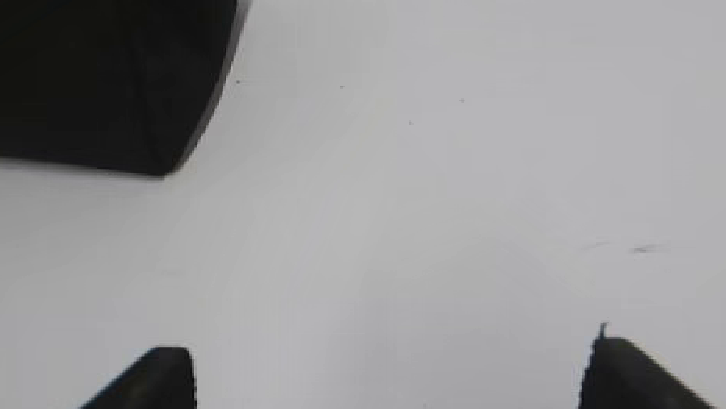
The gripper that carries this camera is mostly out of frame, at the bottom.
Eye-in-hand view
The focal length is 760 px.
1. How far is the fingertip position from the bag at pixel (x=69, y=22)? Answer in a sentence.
The distance separating the bag at pixel (x=69, y=22) from the fingertips is 0.300 m.
